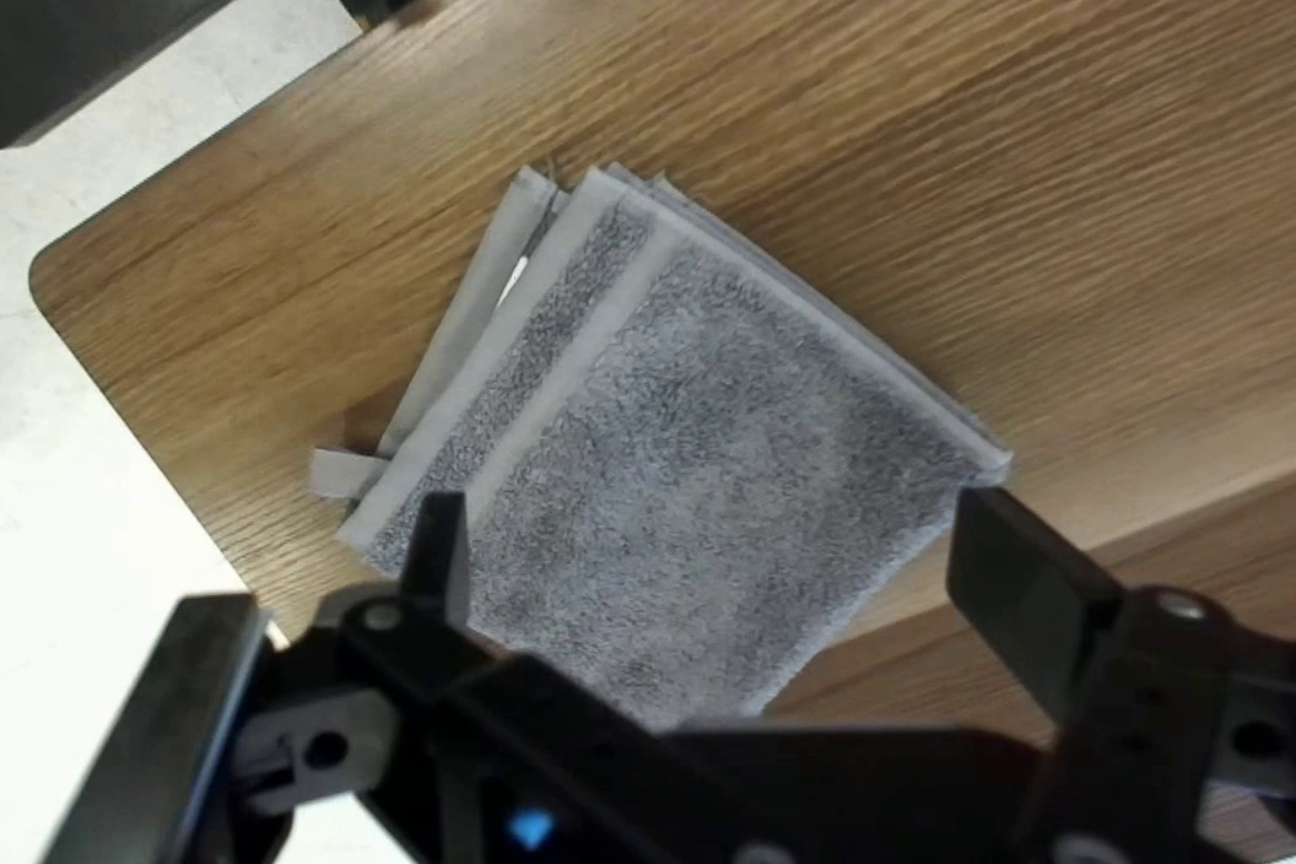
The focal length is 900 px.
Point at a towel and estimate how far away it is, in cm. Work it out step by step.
Pixel: (697, 447)
Edges: (488, 319), (830, 640)
Span in the image = √((830 − 488)² + (640 − 319)²) = 469 px
Actual span ≈ 16.2 cm
Depth = focal length × actual span ÷ span in the image = 900 × 16.2 ÷ 469 = 31.1 cm
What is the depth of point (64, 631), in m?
1.246
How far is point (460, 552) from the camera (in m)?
0.141
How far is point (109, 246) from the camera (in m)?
0.333
